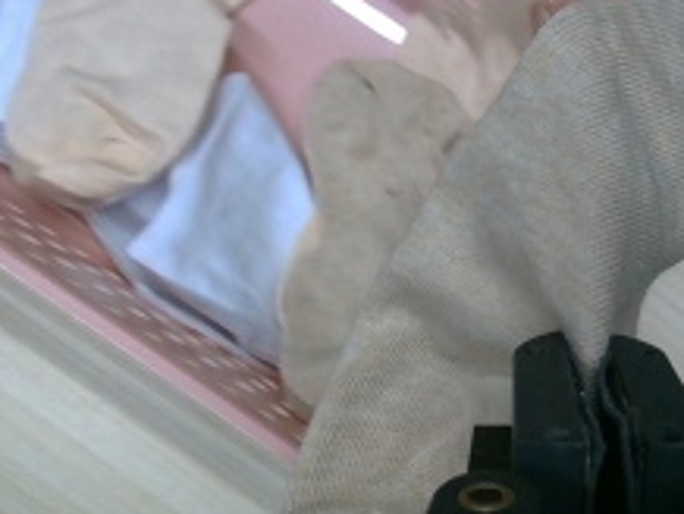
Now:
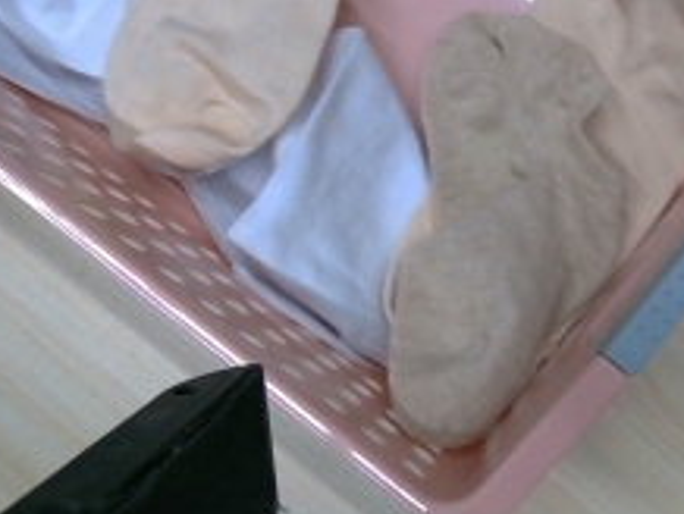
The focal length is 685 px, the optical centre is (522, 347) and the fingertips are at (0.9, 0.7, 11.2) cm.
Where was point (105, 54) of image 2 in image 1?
[5, 101]
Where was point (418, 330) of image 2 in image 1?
[307, 328]
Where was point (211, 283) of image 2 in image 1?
[114, 294]
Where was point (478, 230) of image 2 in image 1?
[357, 241]
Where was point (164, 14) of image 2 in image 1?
[63, 63]
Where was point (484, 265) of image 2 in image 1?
[363, 270]
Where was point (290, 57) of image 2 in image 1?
[181, 98]
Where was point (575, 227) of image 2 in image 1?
[442, 234]
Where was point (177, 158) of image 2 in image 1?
[76, 188]
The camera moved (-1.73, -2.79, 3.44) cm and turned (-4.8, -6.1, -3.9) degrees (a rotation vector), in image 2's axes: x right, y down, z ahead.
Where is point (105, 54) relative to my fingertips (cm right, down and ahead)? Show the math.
Same point in image 1: (5, 101)
Lens distortion: small
Without the rotation = (5, 101) rotated by (4.8, 6.1, 3.9) degrees = (115, 23)
Disparity in y = 23 - 54 = -31 px
Pixels from centre = 23 - 347 = -324 px
Depth = (focal length · move down - pixels from centre · move ahead) / disparity = (685 · (-2.79) - (-324) · 3.44) / (-31) = (-1911.15 - (-1114.56)) / (-31) = -796.59 / (-31) = 25.7 cm
Right of the camera ≈ -15.8 cm
Down from the camera ≈ -11.2 cm
Offset = (right, down, depth) - fingertips = (-15.8, -11.2, 25.7) - (0.9, 0.7, 11.2) = (-16.7, -11.9, 14.5) cm
Is that point where the fingertips would close? no
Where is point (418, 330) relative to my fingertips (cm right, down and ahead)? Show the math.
Same point in image 1: (307, 328)
Lens distortion: small
Without the rotation = (307, 328) rotated by (4.8, 6.1, 3.9) degrees = (387, 260)
Disparity in y = 260 - 330 = -70 px
Pixels from centre = 260 - 347 = -87 px
Depth = (focal length · move down - pixels from centre · move ahead) / disparity = (685 · (-2.79) - (-87) · 3.44) / (-70) = (-1911.15 - (-299.28)) / (-70) = -1611.87 / (-70) = 23.0 cm
Right of the camera = (x - centre x) · depth / focal length = (418 - 522) · 23.0 / 685 = -3.5 cm
Down from the camera = (y - centre y) · depth / focal length = (330 - 347) · 23.0 / 685 = -0.6 cm
Offset = (right, down, depth) - fingertips = (-3.5, -0.6, 23.0) - (0.9, 0.7, 11.2) = (-4.4, -1.3, 11.8) cm
Is that point where the fingertips would close? no
